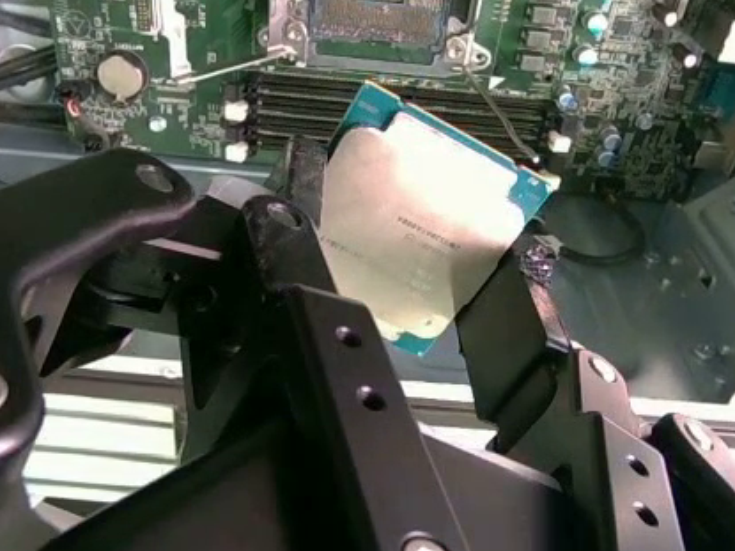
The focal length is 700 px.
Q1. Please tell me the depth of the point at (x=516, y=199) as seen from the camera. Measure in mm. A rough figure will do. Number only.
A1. 142

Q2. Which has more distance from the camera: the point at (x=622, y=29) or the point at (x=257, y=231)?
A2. point at (x=622, y=29)

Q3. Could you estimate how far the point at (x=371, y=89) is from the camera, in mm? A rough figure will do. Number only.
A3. 137

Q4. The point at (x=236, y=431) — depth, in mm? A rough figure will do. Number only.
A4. 94

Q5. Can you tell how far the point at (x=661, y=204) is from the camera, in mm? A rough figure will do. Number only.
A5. 347

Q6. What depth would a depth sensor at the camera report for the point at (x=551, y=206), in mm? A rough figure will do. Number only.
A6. 343

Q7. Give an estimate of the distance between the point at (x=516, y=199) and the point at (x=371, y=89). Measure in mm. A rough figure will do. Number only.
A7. 37

